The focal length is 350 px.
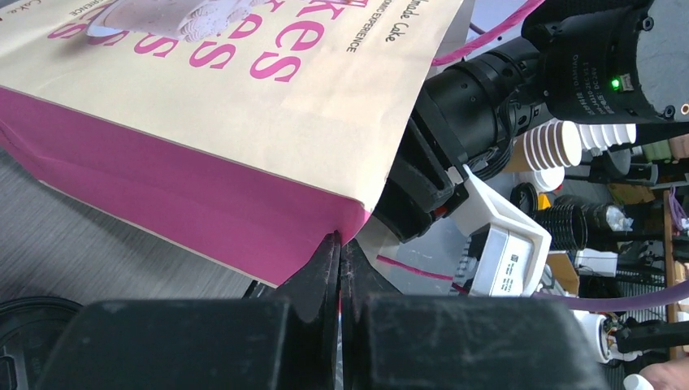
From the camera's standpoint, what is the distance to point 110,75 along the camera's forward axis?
0.577 ft

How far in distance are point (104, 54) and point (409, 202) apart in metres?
0.199

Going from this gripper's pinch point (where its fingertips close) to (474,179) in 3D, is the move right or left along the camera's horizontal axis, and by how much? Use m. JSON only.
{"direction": "right", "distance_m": 0.066}

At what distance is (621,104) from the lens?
0.492 ft

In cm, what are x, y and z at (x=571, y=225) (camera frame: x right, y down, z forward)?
(43.2, 5.3, 66.2)

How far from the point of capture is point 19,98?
183mm

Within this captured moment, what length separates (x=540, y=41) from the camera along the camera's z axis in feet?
0.631

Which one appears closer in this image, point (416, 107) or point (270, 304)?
point (270, 304)

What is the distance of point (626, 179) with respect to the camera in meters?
1.859

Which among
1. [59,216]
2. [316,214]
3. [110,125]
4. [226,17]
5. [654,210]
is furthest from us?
[654,210]

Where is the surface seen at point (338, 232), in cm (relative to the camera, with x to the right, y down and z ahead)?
(-0.2, 1.4, 13.9)

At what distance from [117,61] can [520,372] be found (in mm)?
219

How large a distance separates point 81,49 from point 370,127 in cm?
17.4

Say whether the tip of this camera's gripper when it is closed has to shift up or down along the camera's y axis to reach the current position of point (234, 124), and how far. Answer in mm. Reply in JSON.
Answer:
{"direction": "up", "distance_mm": 48}

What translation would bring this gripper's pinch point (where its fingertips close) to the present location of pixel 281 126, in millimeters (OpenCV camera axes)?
(-24, -47, -4)

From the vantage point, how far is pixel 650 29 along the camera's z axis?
13.3 cm

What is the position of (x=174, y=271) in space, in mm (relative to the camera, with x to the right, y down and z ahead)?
(-163, 71, 335)

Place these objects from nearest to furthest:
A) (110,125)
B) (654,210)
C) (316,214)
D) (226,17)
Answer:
(316,214), (110,125), (226,17), (654,210)

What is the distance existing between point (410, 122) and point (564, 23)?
99 millimetres

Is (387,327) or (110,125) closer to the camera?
(387,327)

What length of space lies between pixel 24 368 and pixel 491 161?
334 millimetres

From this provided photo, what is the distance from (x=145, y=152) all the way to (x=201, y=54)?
55mm

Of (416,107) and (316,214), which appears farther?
(416,107)

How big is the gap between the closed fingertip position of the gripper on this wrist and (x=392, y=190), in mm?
109

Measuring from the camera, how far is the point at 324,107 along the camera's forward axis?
0.152 m

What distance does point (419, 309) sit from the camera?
0.109ft

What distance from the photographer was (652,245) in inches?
114.37
